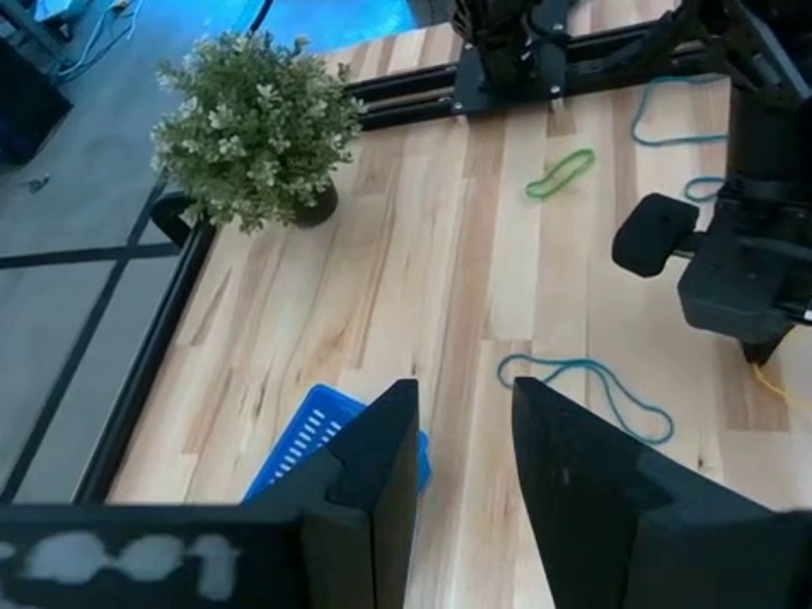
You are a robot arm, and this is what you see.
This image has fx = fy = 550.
tool-frame move to the blue basket at <331, 410>	Left by 3.3 inches; down by 7.1 inches; forward by 11.9 inches
